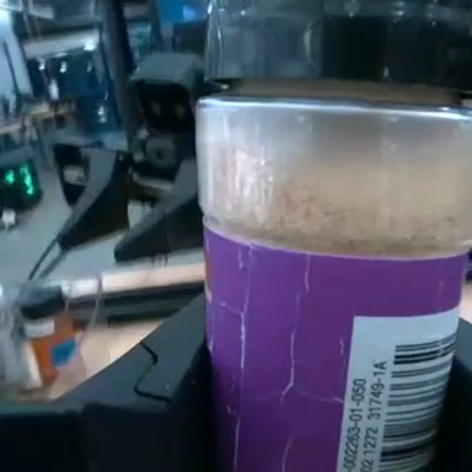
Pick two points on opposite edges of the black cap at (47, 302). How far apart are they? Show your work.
Physical size ~ 4.9 cm
Edges: (18, 302), (67, 302)
Size in the image = 67 - 18 = 49 px
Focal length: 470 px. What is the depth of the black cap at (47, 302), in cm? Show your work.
Distance from the camera = focal length * physical size / size in the image = 470 * 4.9 / 49 = 47.0 cm
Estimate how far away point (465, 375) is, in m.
0.065
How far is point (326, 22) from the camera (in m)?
0.054
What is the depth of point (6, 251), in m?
3.473
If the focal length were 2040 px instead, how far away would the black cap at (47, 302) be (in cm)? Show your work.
Distance from the camera = focal length * physical size / size in the image = 2040 * 4.9 / 49 = 204.0 cm
